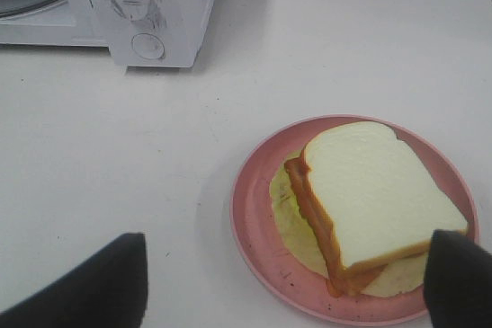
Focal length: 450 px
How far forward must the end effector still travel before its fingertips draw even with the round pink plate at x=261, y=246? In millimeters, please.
229 mm
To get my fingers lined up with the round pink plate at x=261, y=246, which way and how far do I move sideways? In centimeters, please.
1.7 cm to the left
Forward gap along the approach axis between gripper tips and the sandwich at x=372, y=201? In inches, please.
8.6 in
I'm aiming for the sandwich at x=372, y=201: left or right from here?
Right
